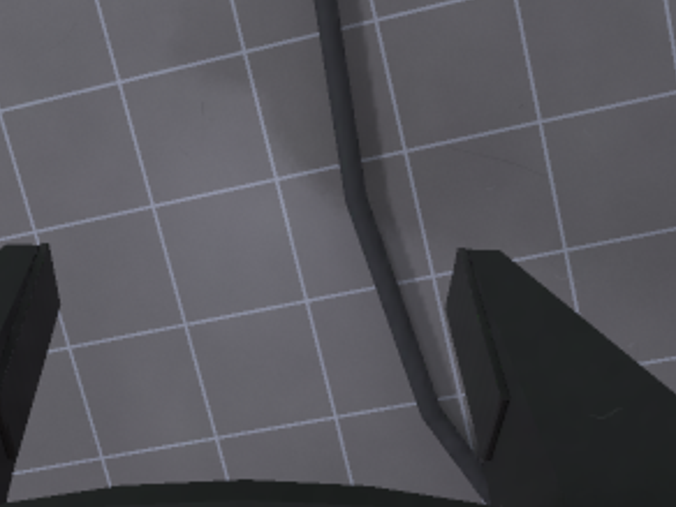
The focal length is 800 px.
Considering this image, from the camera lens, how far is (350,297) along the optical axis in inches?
9.05

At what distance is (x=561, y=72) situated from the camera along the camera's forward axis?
0.21 meters

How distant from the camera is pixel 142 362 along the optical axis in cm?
23.8

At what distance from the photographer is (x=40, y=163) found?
22.0 centimetres

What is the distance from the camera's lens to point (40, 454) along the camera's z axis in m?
0.25

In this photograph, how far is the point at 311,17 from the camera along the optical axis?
206mm

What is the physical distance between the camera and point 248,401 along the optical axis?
24.1cm

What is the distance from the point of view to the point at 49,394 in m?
0.24
